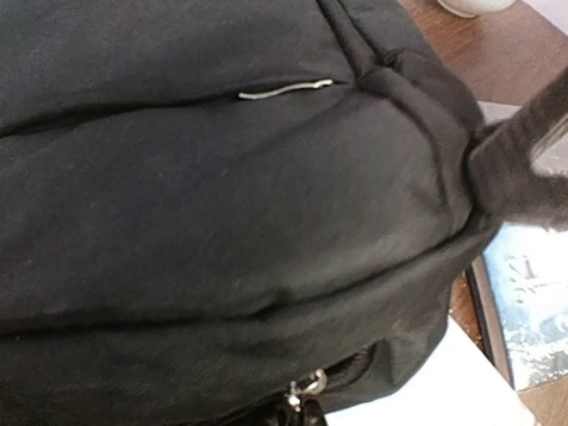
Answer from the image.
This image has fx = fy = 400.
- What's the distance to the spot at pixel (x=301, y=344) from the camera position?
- Roughly 10 centimeters.
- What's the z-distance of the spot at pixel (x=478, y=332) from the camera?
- Roughly 22 centimeters.
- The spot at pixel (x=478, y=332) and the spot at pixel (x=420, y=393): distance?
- Roughly 8 centimeters.
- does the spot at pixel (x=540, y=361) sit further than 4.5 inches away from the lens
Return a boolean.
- True
